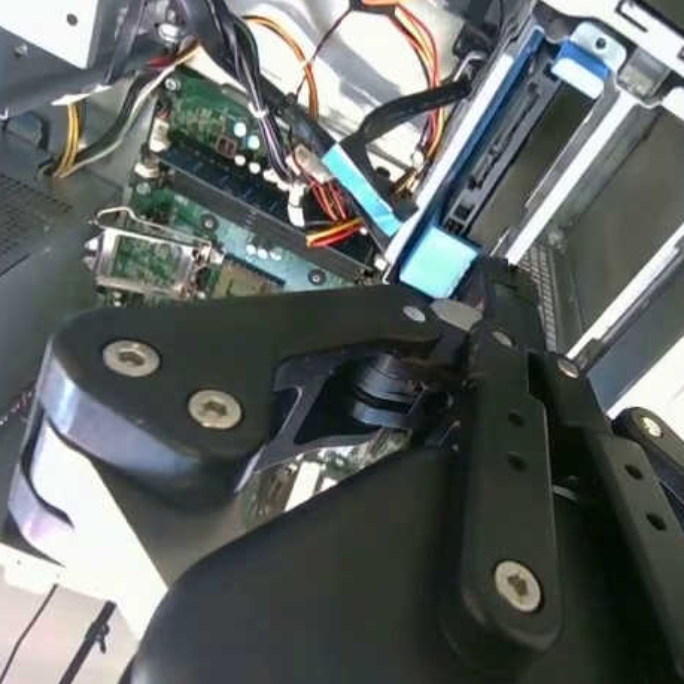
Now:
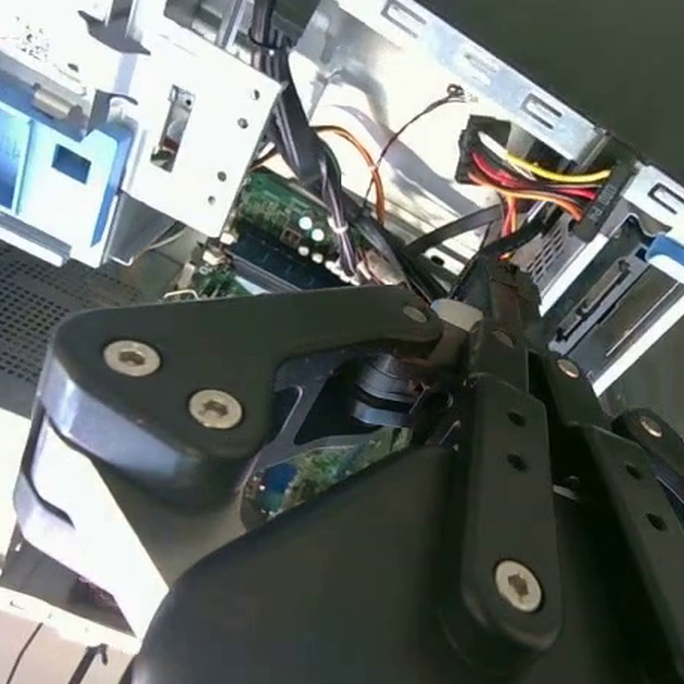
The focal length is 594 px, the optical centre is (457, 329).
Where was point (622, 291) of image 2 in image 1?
[533, 121]
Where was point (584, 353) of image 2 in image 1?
[502, 205]
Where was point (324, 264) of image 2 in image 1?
[261, 174]
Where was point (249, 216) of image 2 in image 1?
[183, 127]
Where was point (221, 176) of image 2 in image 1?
out of view
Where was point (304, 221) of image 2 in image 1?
[239, 127]
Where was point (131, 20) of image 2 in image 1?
out of view
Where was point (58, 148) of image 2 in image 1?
out of view
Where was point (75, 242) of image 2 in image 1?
out of view
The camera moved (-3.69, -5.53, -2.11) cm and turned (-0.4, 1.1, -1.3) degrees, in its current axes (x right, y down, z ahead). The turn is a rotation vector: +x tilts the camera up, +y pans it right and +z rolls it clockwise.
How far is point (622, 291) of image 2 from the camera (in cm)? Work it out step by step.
In image 1: (533, 121)
Lens distortion: small
Without the rotation = (533, 121) rotated by (0.4, -1.1, 1.3) degrees = (526, 118)
Parallax in y = 118 - 291 = -173 px
Pixels from centre = 118 - 329 = -211 px
Depth = (focal length · move down - pixels from centre · move ahead) / parallax = (594 · (-5.53) - (-211) · (-2.11)) / (-173) = (-3284.82 - 445.21) / (-173) = -3730.03 / (-173) = 21.6 cm
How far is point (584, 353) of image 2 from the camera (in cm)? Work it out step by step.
In image 1: (502, 205)
Lens distortion: small
Without the rotation = (502, 205) rotated by (0.4, -1.1, 1.3) degrees = (493, 202)
Parallax in y = 202 - 353 = -151 px
Pixels from centre = 202 - 329 = -127 px
Depth = (focal length · move down - pixels from centre · move ahead) / parallax = (594 · (-5.53) - (-127) · (-2.11)) / (-151) = (-3284.82 - 267.97) / (-151) = -3552.79 / (-151) = 23.5 cm
